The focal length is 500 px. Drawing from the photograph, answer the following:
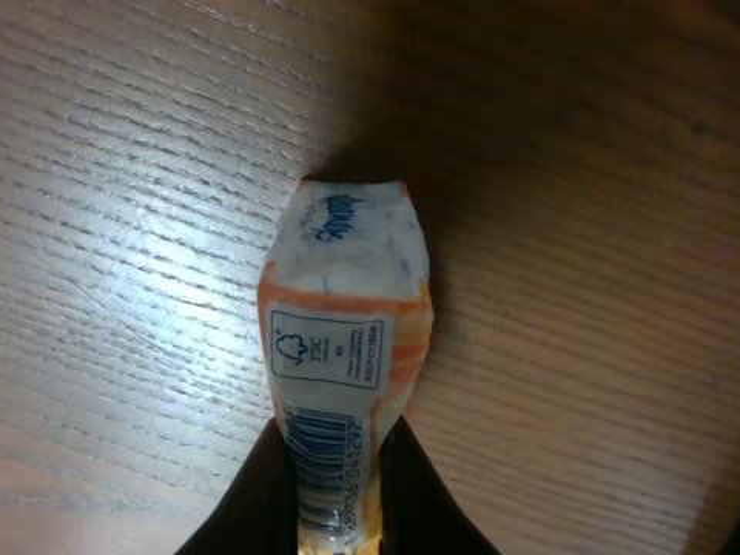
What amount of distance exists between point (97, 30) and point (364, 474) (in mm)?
100

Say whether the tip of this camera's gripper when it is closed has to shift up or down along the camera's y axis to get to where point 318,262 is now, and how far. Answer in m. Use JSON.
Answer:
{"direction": "up", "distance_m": 0.037}

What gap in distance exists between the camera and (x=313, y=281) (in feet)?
0.241

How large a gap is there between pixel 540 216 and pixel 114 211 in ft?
0.331

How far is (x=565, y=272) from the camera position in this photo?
12.8 centimetres

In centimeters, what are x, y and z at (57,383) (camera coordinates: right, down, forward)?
(-8.9, 3.0, 13.6)

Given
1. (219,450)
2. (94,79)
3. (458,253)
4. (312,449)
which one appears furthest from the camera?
(219,450)

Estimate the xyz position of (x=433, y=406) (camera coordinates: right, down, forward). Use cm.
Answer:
(1.8, 3.7, 14.5)

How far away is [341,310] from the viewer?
0.237ft

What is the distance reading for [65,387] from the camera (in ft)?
0.448

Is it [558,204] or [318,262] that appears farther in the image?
[558,204]

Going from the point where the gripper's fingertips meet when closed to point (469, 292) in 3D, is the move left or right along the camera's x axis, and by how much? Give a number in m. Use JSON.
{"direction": "right", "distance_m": 0.033}

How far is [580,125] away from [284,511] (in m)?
0.098

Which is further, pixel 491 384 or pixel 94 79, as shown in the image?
pixel 491 384

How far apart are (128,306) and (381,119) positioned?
79 millimetres

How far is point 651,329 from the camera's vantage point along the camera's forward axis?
0.450 feet

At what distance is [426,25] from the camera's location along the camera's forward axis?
101 millimetres

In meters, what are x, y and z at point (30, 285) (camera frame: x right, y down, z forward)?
(-0.088, 0.002, 0.122)

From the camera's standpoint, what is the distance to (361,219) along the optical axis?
3.45 inches

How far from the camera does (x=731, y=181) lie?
12.0 cm

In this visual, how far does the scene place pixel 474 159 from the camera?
114 mm

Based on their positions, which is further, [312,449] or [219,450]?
[219,450]

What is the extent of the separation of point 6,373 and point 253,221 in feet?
0.286

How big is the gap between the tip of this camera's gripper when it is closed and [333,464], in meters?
0.016

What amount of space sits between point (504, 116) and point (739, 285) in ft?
0.251

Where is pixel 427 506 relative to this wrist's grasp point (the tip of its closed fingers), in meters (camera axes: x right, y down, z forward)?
(0.016, -0.005, -0.029)

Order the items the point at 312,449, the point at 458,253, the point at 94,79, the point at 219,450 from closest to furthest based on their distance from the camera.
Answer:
the point at 312,449 < the point at 94,79 < the point at 458,253 < the point at 219,450
